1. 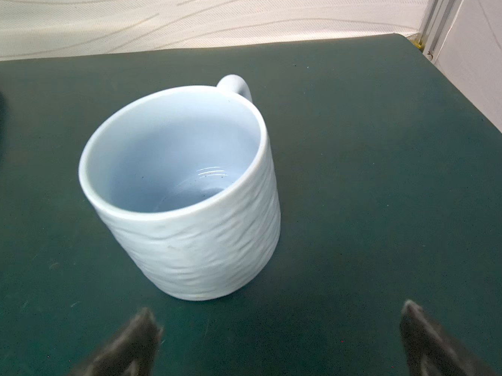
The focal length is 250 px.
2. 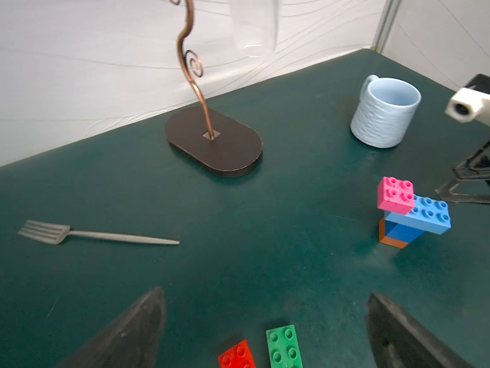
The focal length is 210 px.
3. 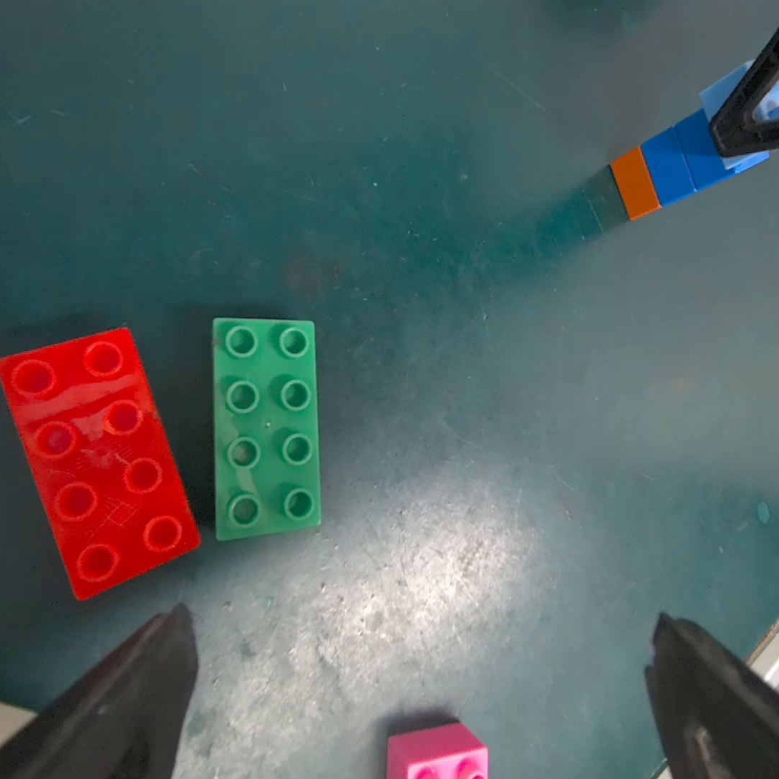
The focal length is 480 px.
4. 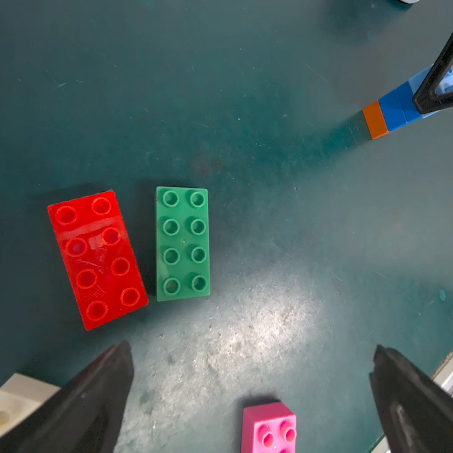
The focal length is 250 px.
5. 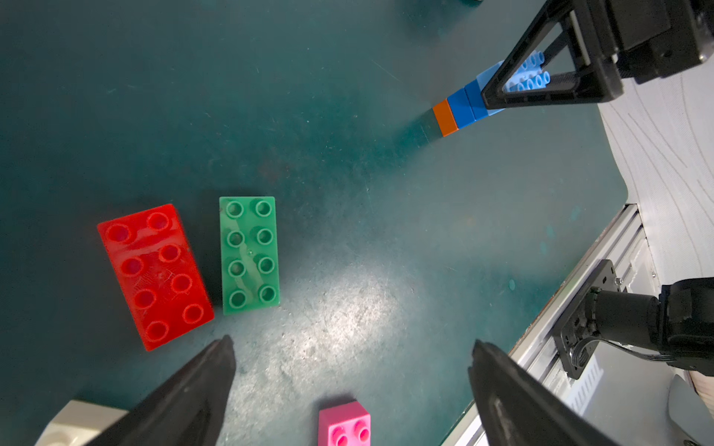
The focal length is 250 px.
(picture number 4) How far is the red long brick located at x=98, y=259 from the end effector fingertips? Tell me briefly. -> Around 9.7 centimetres to the red long brick located at x=98, y=259.
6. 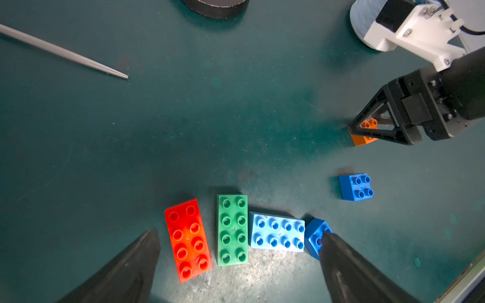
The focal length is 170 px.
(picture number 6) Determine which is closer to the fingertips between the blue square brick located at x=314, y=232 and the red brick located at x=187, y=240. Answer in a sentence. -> I'd say the red brick.
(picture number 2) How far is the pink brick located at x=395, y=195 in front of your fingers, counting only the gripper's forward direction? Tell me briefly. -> 14.6 centimetres or so.
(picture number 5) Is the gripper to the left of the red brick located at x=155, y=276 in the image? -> No
